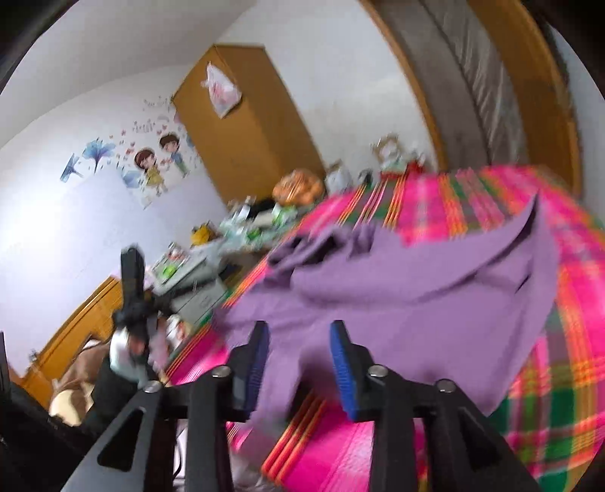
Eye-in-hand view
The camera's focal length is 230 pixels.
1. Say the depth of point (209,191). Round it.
It's roughly 196 cm from the lens.
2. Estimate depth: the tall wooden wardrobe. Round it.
The camera is 140 cm from the tall wooden wardrobe.
